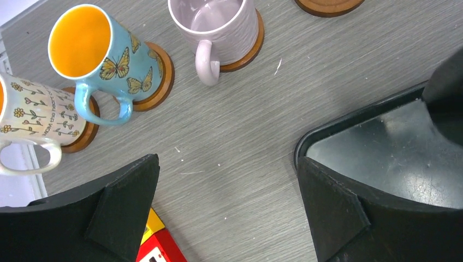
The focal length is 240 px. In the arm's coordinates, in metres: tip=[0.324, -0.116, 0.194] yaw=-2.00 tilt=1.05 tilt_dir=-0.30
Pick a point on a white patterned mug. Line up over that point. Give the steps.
White patterned mug: pixel (41, 120)
Where the gripper would land: (257, 166)
Error right in the picture: about -0.269 m
Error up in the picture: about 0.058 m
Picture right, in the arm's axes = (cos(yaw), sin(yaw)) = (cos(-2.00), sin(-2.00)) = (-0.416, -0.909)
Picture up, in the arm's axes = (-sin(yaw), cos(yaw)) = (0.909, -0.416)
Move = error right * picture right + error up * picture up = -0.269 * (-0.416, -0.909) + 0.058 * (0.909, -0.416) = (0.165, 0.220) m
Target = tip + move = (0.324, -0.116) + (0.165, 0.220) = (0.489, 0.104) m
Length of the move = sqrt(0.165^2 + 0.220^2) = 0.275 m
Lined up to begin with (within 0.02 m)? 0.275 >= 0.02, so no
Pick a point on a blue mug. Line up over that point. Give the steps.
Blue mug: pixel (95, 57)
Where the gripper would land: (257, 166)
Error right in the picture: about -0.207 m
Error up in the picture: about 0.144 m
Picture right, in the arm's axes = (cos(yaw), sin(yaw)) = (cos(-2.00), sin(-2.00)) = (-0.416, -0.909)
Picture up, in the arm's axes = (-sin(yaw), cos(yaw)) = (0.909, -0.416)
Move = error right * picture right + error up * picture up = -0.207 * (-0.416, -0.909) + 0.144 * (0.909, -0.416) = (0.217, 0.128) m
Target = tip + move = (0.324, -0.116) + (0.217, 0.128) = (0.541, 0.012) m
Length of the move = sqrt(0.217^2 + 0.128^2) = 0.252 m
Lined up to begin with (within 0.02 m)? 0.252 >= 0.02, so no
